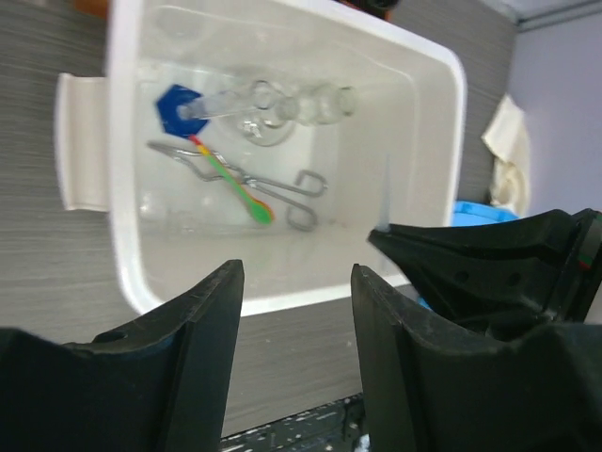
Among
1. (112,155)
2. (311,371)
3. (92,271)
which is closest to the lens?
(112,155)

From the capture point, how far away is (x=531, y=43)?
2.497 ft

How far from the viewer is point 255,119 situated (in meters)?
0.383

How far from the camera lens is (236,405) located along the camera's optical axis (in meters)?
0.495

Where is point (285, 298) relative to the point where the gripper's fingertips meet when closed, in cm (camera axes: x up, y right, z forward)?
(-3.8, -1.0, 13.9)

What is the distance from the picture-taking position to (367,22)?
293 millimetres

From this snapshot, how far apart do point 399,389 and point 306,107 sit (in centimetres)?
41.5

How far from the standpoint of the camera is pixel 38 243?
0.340 m

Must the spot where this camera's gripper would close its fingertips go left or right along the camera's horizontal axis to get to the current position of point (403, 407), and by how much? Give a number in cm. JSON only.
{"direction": "right", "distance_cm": 2.3}

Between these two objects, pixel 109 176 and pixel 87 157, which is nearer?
pixel 109 176

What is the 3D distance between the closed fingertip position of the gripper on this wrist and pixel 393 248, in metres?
0.113

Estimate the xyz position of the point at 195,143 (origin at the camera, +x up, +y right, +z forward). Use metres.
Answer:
(0.088, -0.111, 0.384)

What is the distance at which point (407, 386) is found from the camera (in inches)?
2.79

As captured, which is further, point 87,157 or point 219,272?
point 87,157

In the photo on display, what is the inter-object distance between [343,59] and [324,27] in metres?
0.074

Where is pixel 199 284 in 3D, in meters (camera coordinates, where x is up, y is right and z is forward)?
(-0.018, -0.032, 0.115)

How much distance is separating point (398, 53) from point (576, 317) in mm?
269

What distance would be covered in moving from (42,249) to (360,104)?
15.15 inches

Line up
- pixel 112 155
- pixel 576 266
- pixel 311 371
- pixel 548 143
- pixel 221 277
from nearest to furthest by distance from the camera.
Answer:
1. pixel 221 277
2. pixel 576 266
3. pixel 112 155
4. pixel 311 371
5. pixel 548 143

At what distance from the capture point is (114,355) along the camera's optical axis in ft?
0.155

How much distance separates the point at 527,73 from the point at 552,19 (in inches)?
4.01

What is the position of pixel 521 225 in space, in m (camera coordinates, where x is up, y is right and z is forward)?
(0.001, 0.112, 0.187)

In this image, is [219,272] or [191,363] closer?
[191,363]

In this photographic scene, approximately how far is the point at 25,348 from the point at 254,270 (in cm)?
44.1

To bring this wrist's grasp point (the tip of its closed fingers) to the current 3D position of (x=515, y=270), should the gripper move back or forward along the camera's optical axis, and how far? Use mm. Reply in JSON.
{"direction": "forward", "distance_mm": 23}

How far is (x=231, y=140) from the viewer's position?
42.7 centimetres

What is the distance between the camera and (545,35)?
2.432 ft
